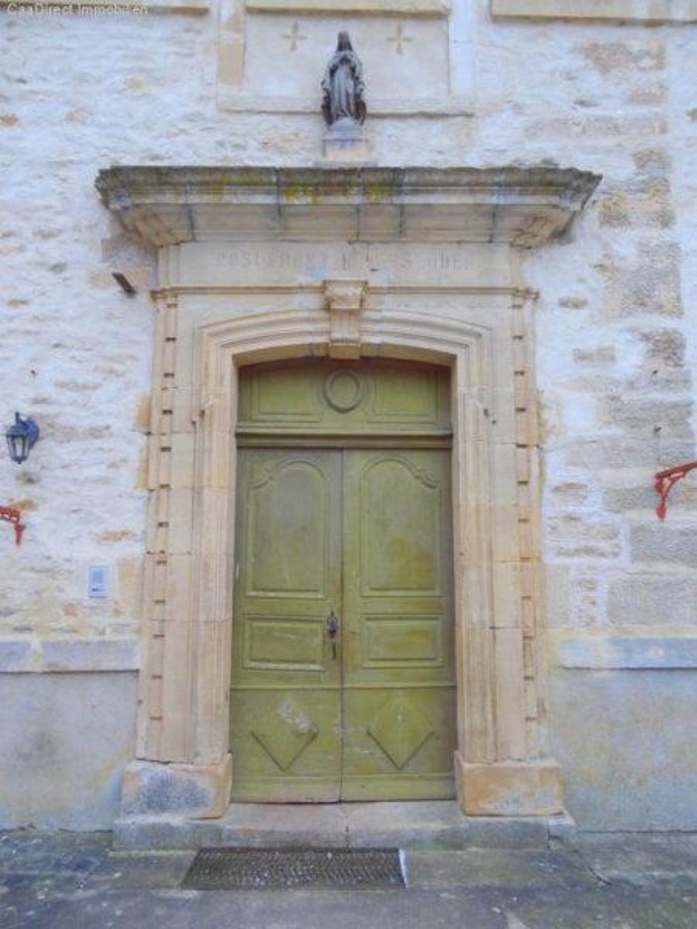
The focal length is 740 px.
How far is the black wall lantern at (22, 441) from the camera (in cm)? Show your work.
Endpoints: (32, 418), (10, 458)
Physical size: about 24.9 cm
Apparent size = sqrt((32 - 10)^2 + (458 - 418)^2) = 46 px
Distance from the camera = focal length * physical size / apparent size = 740 * 24.9 / 46 = 400.6 cm
